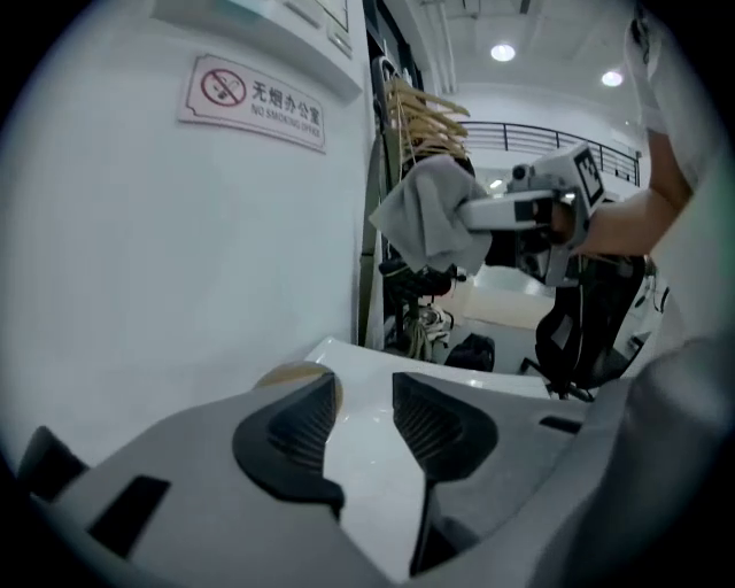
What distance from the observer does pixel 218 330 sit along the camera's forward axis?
173 mm

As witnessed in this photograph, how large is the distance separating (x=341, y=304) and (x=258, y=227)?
0.822ft

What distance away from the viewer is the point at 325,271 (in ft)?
1.128

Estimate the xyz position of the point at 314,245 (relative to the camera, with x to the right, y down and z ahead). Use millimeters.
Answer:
(-96, -85, 307)

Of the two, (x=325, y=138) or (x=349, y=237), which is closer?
(x=325, y=138)

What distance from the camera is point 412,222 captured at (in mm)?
145

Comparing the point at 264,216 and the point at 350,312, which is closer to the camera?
the point at 264,216

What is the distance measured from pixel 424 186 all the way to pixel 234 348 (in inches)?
11.24

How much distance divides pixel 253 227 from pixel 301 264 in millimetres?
103

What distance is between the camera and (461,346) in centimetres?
87.9

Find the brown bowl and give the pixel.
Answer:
[288, 376]

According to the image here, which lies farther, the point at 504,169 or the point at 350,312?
the point at 504,169

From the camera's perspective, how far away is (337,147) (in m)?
0.306

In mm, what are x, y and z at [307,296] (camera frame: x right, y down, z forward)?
(-108, 11, 309)

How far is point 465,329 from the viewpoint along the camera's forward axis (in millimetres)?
1559

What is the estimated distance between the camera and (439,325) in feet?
3.912

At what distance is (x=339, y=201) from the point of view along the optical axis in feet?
1.138

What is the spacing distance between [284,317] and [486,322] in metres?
1.934
